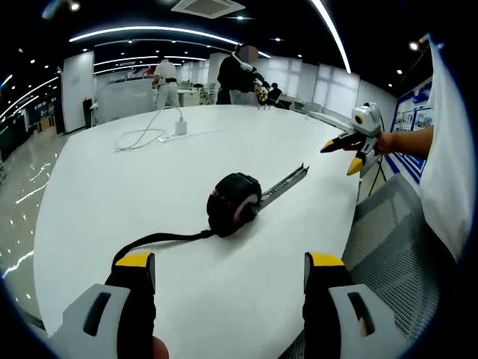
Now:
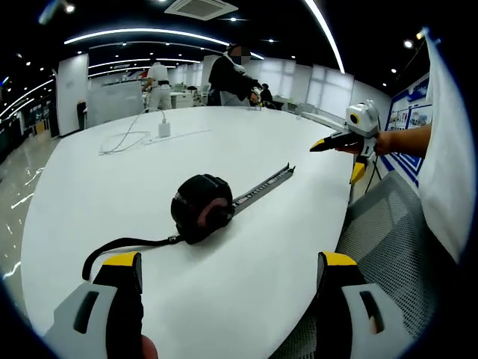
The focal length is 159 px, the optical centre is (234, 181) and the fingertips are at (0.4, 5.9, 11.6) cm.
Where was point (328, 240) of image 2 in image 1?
[339, 235]
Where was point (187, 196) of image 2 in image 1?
[225, 192]
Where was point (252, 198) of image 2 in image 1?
[273, 195]
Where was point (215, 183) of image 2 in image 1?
[250, 181]
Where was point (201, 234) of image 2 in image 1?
[232, 228]
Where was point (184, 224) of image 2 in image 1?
[219, 219]
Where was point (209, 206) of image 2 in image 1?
[244, 202]
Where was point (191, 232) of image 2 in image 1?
[224, 228]
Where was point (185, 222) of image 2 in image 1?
[220, 217]
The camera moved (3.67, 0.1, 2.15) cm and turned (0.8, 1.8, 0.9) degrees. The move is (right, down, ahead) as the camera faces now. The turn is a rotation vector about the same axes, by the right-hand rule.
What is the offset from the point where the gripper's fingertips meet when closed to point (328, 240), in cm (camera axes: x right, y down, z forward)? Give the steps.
In image 1: (339, 235)
Lens distortion: too large to triangulate
Depth ≈ 23.5 cm
Right of the camera ≈ 16.8 cm
Down from the camera ≈ 10.6 cm
Offset = (right, down, depth) - fingertips = (16.8, 10.6, 23.5) - (0.4, 5.9, 11.6) = (16.4, 4.7, 11.9) cm
Between the fingers? no
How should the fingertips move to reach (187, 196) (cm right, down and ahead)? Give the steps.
In image 1: (225, 192)
Lens distortion: small
With the camera's turn undone = (225, 192) rotated by (-0.8, -1.8, -0.9) degrees = (220, 194)
Disparity in x = 220 - 187 = 33 px
Pixels from centre = 220 - 234 = -14 px
Depth = (focal length · move right - pixels from centre · move ahead) / disparity = (159 · 3.67 - (-14) · 2.15) / 33 = (583.53 - (-30.1)) / 33 = 613.63 / 33 = 18.6 cm
Right of the camera ≈ -5.7 cm
Down from the camera ≈ 1.8 cm
Offset = (right, down, depth) - fingertips = (-5.7, 1.8, 18.6) - (0.4, 5.9, 11.6) = (-6.1, -4.1, 7.0) cm
Between the fingers? no
